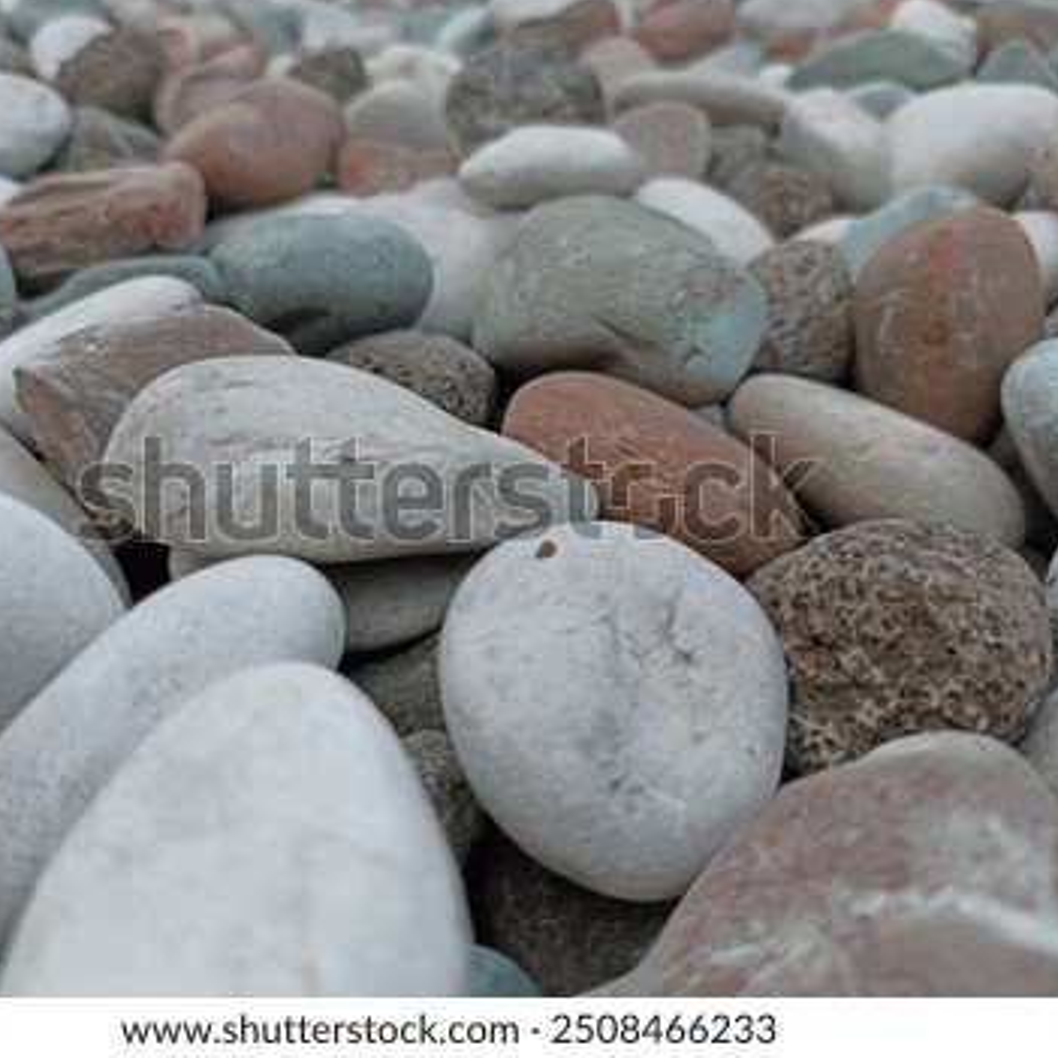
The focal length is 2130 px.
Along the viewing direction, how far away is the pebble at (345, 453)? 0.306 m
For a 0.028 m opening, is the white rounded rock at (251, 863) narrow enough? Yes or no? no
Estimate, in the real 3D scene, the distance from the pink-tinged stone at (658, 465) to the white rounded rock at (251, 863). 0.112 m
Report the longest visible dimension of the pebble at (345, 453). 0.071 m
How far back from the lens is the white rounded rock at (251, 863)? 0.241 m
